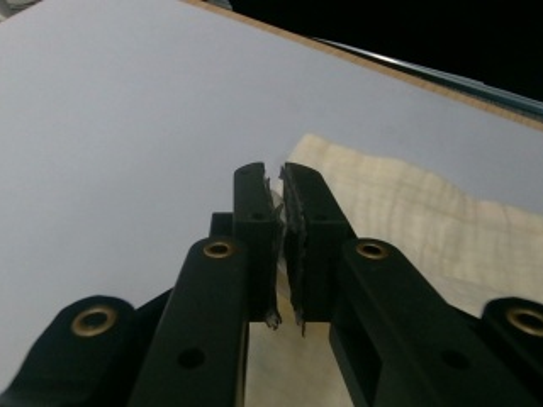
additional distance the surface at [94, 55] beyond the surface at [21, 295]: 10.7 centimeters
more distant of the surface at [94, 206] / the surface at [16, 50]: the surface at [16, 50]
the surface at [528, 265]/the surface at [204, 285] farther from lens: the surface at [528, 265]
the surface at [12, 95] z-depth: 24.4 centimeters
direct distance the surface at [94, 206]–the surface at [94, 55]: 14.4 centimeters
Distance (the surface at [21, 295], the surface at [12, 95]): 15.6 centimeters
